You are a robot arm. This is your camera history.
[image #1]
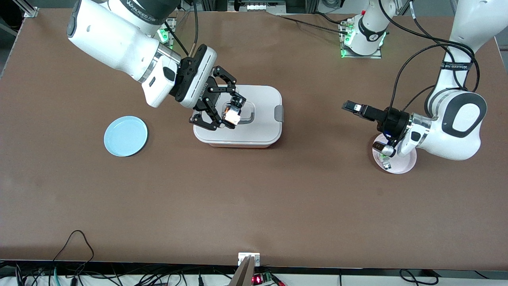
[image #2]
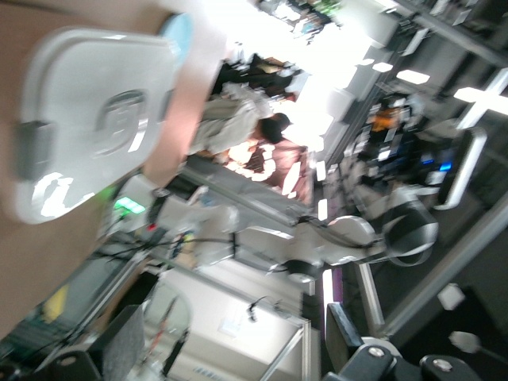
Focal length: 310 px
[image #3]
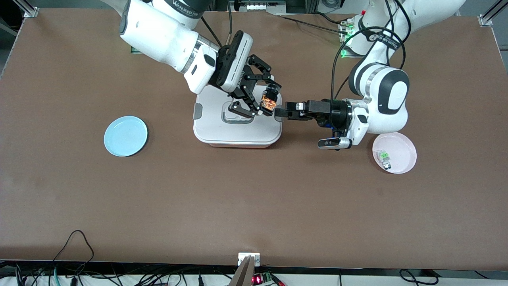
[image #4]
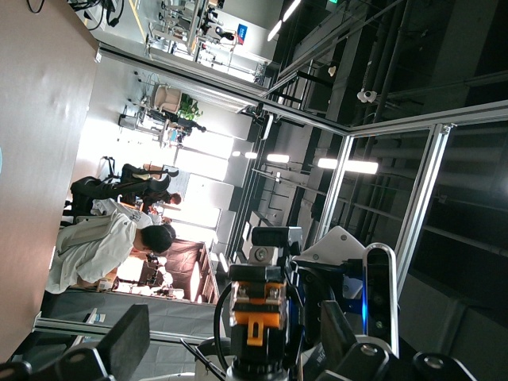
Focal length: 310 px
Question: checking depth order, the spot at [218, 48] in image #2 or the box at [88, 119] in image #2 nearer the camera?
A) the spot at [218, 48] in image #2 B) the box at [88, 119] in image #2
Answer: B

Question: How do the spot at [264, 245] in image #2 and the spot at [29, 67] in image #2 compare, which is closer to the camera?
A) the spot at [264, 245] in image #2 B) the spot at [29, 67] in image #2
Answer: B

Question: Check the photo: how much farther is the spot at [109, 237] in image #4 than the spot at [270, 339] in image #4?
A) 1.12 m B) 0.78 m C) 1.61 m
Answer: C

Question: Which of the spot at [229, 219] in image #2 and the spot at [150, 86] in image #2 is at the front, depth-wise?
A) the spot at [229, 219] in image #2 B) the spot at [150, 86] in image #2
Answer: B

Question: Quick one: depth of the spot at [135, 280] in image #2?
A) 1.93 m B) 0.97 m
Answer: A

